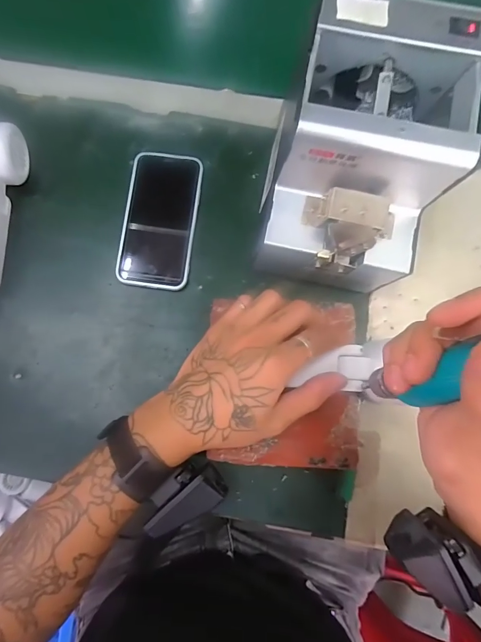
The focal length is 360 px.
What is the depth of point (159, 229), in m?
0.373
